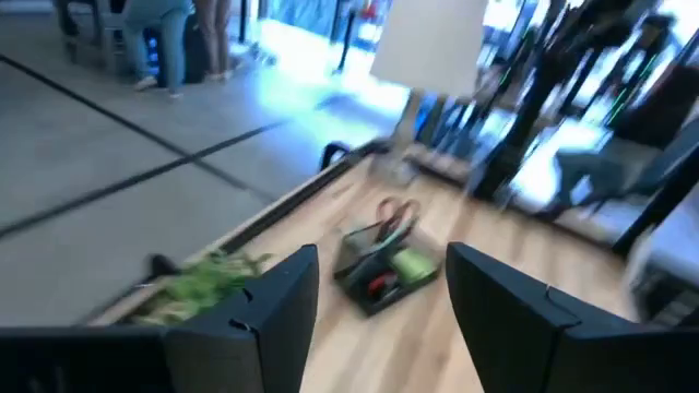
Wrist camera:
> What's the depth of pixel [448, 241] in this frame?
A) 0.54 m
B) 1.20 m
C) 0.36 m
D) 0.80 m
D
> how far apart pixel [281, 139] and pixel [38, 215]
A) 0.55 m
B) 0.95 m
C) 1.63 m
C
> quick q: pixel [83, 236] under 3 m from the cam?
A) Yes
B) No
A
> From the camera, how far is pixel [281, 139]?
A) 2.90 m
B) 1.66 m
A
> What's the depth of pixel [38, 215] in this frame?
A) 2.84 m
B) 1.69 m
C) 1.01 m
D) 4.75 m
B
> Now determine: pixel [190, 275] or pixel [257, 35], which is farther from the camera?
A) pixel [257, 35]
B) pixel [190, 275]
A
